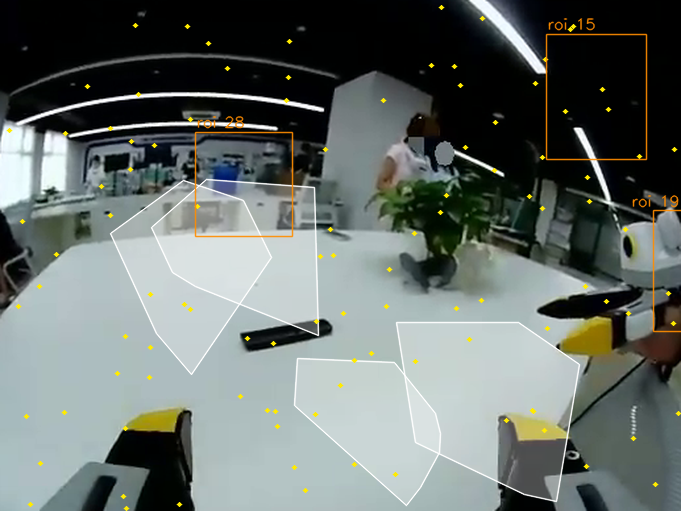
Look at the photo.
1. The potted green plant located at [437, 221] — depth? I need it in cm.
It's 73.3 cm away.
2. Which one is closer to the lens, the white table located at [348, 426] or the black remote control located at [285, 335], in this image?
The closer one is the white table.
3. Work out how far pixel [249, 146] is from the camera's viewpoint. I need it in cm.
Depth: 477.8 cm.
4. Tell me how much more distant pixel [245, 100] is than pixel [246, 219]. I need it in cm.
Roughly 173.7 cm farther from the camera.
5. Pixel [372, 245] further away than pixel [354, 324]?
Yep
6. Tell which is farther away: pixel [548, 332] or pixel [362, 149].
Pixel [362, 149] is farther.
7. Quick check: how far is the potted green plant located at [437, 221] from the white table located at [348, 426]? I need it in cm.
I get 60.6 cm.
